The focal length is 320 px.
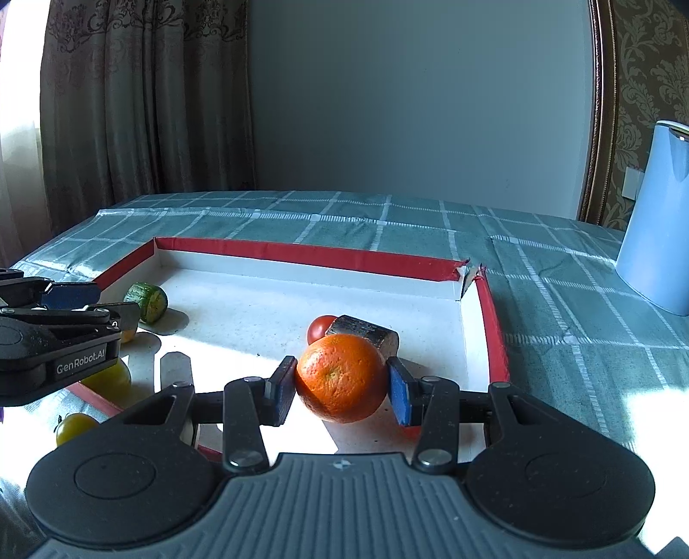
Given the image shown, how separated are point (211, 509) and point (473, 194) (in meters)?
1.07

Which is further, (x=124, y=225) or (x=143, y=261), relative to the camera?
(x=124, y=225)

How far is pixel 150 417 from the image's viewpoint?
0.228ft

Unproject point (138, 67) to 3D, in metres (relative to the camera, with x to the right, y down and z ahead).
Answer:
(-0.601, -0.655, 0.650)

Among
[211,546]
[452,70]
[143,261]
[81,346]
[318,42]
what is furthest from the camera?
[318,42]

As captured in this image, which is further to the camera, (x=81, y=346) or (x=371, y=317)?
(x=371, y=317)

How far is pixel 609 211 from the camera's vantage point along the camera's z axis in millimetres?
665

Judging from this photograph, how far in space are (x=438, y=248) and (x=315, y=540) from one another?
14.03 inches

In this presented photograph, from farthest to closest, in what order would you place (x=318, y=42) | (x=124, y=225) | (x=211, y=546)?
(x=318, y=42)
(x=124, y=225)
(x=211, y=546)

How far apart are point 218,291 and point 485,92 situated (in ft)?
3.12

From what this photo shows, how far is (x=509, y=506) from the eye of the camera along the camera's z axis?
0.128ft

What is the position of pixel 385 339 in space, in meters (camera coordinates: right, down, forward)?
(0.025, 0.029, 0.179)

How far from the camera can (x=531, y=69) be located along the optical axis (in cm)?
66.6

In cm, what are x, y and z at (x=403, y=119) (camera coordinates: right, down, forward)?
(20.7, -54.9, 94.2)

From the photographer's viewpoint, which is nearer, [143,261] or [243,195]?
[143,261]

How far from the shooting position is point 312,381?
0.395 ft

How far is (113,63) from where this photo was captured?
22.02 inches

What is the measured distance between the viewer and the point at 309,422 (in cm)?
16.7

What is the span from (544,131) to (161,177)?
122.6cm

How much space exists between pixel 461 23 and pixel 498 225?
776 millimetres

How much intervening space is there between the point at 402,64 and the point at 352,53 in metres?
0.19

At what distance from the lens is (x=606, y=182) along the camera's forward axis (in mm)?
634

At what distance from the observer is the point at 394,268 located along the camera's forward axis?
10.55 inches
